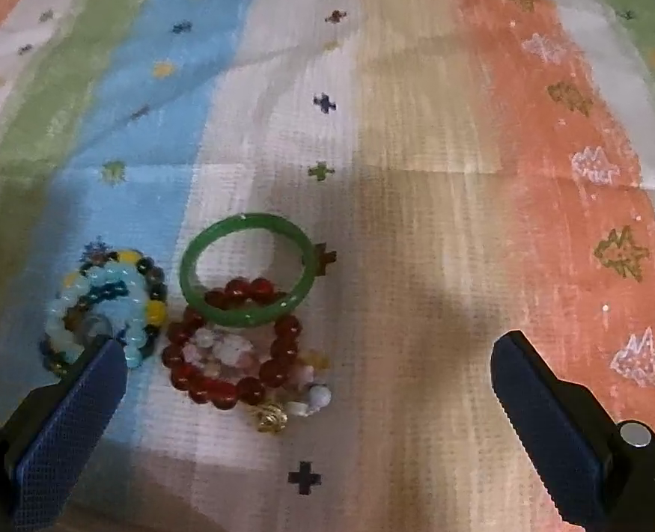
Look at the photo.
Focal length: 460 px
Depth to the point at column 231, row 116, please. Tell me briefly.
I'd estimate 30.2 centimetres.

Can you tell if the point at column 296, row 75 is closer to the camera than the point at column 84, row 499? True or false?
false

Would the point at column 119, row 61 be farther from the viewpoint than the point at column 424, row 490? True or false?
true

